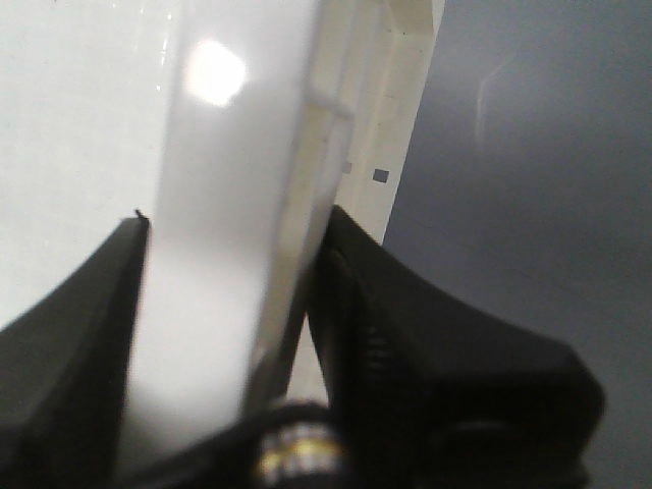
The spot at pixel <70, 223> is less than 240 mm from camera, true? True or false?
false
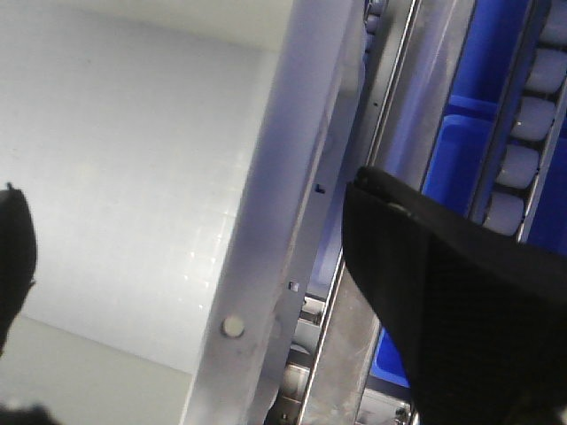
The spot at pixel <424, 313> is less than 200 mm from camera, true? True or false?
true
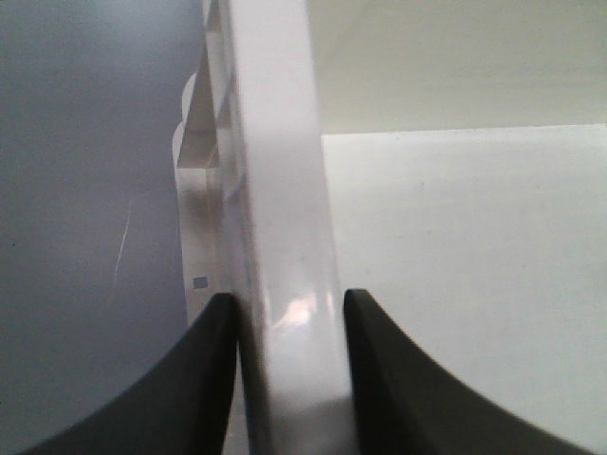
The spot at pixel <264, 433> is less than 49 mm from camera, true? True or false?
false
